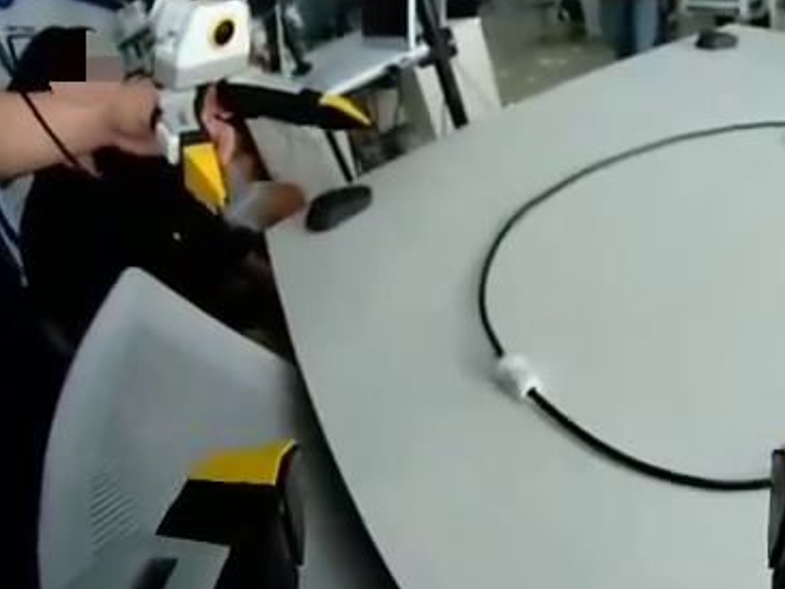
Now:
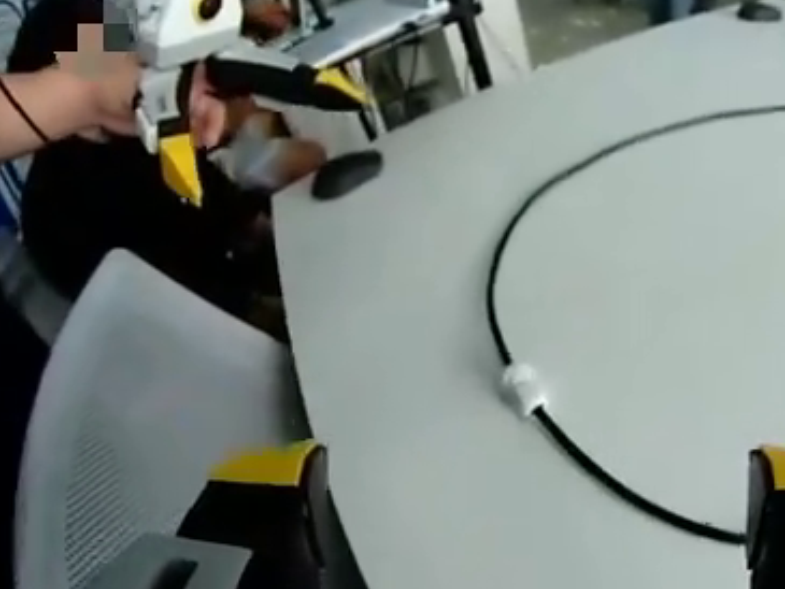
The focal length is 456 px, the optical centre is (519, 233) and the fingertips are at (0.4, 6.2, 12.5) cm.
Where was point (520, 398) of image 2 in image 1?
[515, 383]
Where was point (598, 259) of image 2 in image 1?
[577, 266]
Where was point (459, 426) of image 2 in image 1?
[460, 415]
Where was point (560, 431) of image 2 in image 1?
[553, 408]
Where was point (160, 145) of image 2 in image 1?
[183, 154]
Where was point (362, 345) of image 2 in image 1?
[366, 354]
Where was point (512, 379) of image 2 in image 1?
[506, 368]
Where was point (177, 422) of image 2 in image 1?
[195, 430]
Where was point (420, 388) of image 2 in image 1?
[423, 384]
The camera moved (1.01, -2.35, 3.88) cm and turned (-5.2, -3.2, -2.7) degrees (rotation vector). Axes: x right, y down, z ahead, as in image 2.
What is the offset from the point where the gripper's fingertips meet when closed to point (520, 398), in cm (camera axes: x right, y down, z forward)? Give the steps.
In image 1: (515, 383)
Lens distortion: small
Without the rotation = (515, 383) rotated by (5.2, 3.2, 2.7) degrees = (534, 339)
Shift in y = 339 − 398 = -59 px
Pixels from centre = 339 − 233 = 106 px
Depth = (focal length × move down − pixels from centre × move ahead) ÷ shift = (456 × (-2.35) − 106 × 3.88) ÷ (-59) = (-1071.6 − 411.28) ÷ (-59) = -1482.88 ÷ (-59) = 25.1 cm
Right of the camera ≈ 0.0 cm
Down from the camera ≈ 9.5 cm
Offset = (right, down, depth) − fingertips = (0.0, 9.5, 25.1) − (0.4, 6.2, 12.5) = (-0.4, 3.3, 12.6) cm
Between the fingers? no
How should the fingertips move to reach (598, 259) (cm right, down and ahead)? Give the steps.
In image 1: (577, 266)
Lens distortion: small
Without the rotation = (577, 266) rotated by (5.2, 3.2, 2.7) degrees = (602, 228)
Shift in y = 228 − 259 = -31 px
Pixels from centre = 228 − 233 = -5 px
Depth = (focal length × move down − pixels from centre × move ahead) ÷ shift = (456 × (-2.35) − (-5) × 3.88) ÷ (-31) = (-1071.6 − (-19.4)) ÷ (-31) = -1052.2 ÷ (-31) = 33.9 cm
Right of the camera = (x − centre x) × depth ÷ focal length = (598 − 519) × 33.9 ÷ 456 = 5.9 cm
Down from the camera = (y − centre y) × depth ÷ focal length = (259 − 233) × 33.9 ÷ 456 = 1.9 cm
Offset = (right, down, depth) − fingertips = (5.9, 1.9, 33.9) − (0.4, 6.2, 12.5) = (5.5, -4.3, 21.4) cm
Between the fingers? no
